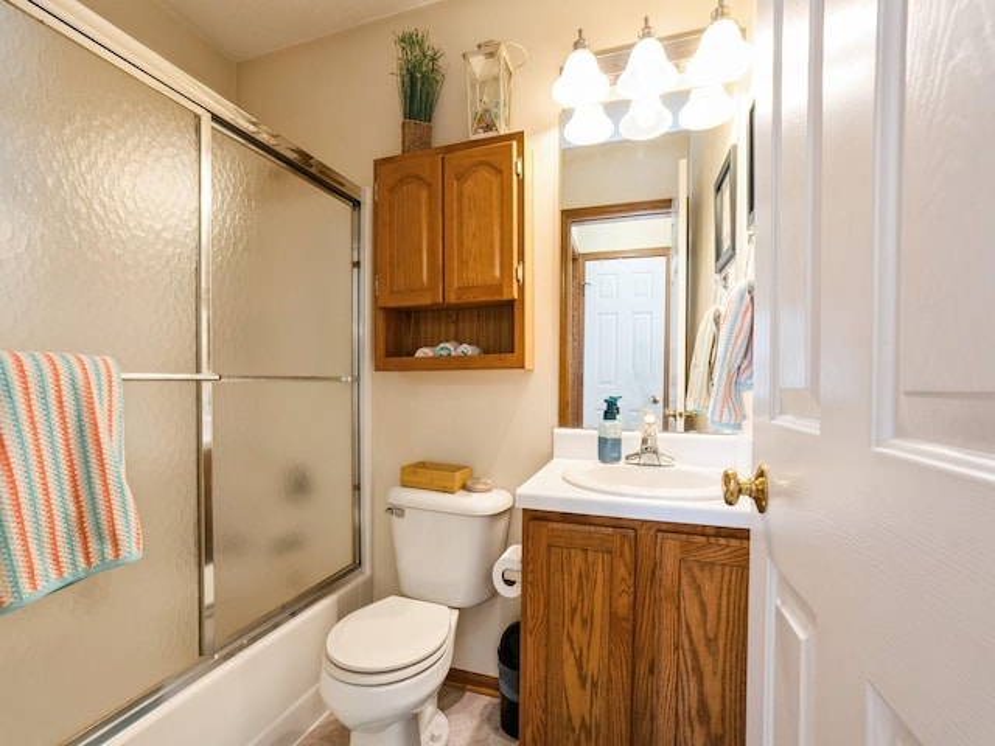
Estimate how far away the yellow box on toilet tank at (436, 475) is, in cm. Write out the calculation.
Edges: (400, 468), (472, 477)
Actual span ≈ 26.2 cm
Apparent span = √((472 - 400)² + (477 - 468)²) = 73 px
Focal length ≈ 430 px
Depth = focal length × actual span / apparent span = 430 × 26.2 / 73 = 154.3 cm
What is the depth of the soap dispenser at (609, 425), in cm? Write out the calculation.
Edges: (610, 396), (609, 463)
Actual span ≈ 22.2 cm
Apparent span = √((610 - 609)² + (463 - 396)²) = 67 px
Depth = focal length × actual span / apparent span = 430 × 22.2 / 67 = 142.5 cm
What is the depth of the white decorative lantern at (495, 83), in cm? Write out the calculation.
Edges: (494, 40), (501, 133)
Actual span ≈ 33.8 cm
Apparent span = √((501 - 494)² + (133 - 40)²) = 93 px
Depth = focal length × actual span / apparent span = 430 × 33.8 / 93 = 156.3 cm
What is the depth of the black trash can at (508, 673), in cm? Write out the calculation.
Edges: (510, 623), (508, 737)
Actual span ≈ 37.0 cm
Apparent span = √((510 - 508)² + (737 - 623)²) = 114 px
Depth = focal length × actual span / apparent span = 430 × 37.0 / 114 = 139.6 cm
